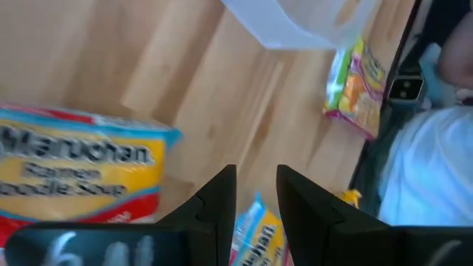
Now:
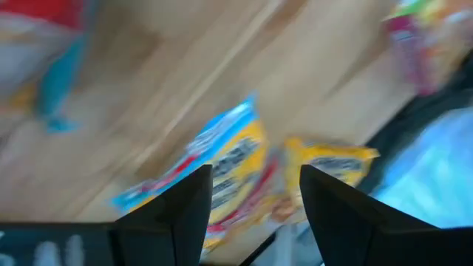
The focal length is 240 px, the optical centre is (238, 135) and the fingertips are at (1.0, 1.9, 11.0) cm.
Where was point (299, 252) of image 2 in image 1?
out of view
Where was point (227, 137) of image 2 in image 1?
[252, 230]
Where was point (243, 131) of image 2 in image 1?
[261, 222]
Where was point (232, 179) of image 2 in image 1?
[265, 259]
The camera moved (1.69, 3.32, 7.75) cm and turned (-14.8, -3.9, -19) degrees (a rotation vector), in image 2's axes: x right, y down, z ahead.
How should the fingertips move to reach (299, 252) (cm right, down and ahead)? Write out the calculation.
Same point in image 1: out of view, so can't triangulate
Depth by eye ≈ 32.6 cm
Right of the camera ≈ 8.4 cm
Down from the camera ≈ 16.1 cm
From the fingertips = (right, down, depth) − fingertips = (8.4, 16.1, 32.6) − (1.0, 1.9, 11.0) = (7.4, 14.2, 21.6) cm
Between the fingers? no
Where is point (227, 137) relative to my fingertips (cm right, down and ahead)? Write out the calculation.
Same point in image 1: (252, 230)
Lens distortion: small
Without the rotation = (252, 230) rotated by (14.8, 3.9, 19) degrees = (247, 167)
Shift in y = 167 − 137 = 30 px
Pixels from centre = 167 − 135 = 32 px
Depth = (focal length × move down − pixels from centre × move ahead) ÷ shift = (240 × 3.32 − 32 × 7.75) ÷ 30 = (796.8 − 248) ÷ 30 = 548.8 ÷ 30 = 18.3 cm
Right of the camera = (x − centre x) × depth ÷ focal length = (227 − 238) × 18.3 ÷ 240 = -0.8 cm
Down from the camera = (y − centre y) × depth ÷ focal length = (137 − 135) × 18.3 ÷ 240 = 0.2 cm
From the fingertips = (right, down, depth) − fingertips = (-0.8, 0.2, 18.3) − (1.0, 1.9, 11.0) = (-1.8, -1.7, 7.3) cm
Between the fingers? no
